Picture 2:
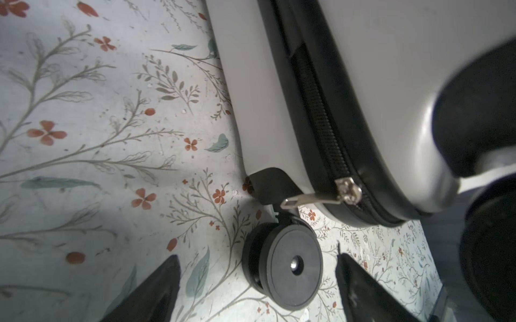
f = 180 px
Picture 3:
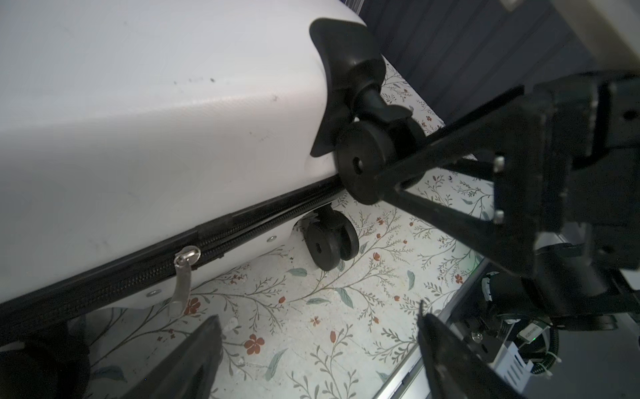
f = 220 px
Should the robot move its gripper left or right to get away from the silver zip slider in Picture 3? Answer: right
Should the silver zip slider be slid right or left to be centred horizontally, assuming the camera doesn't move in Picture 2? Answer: left
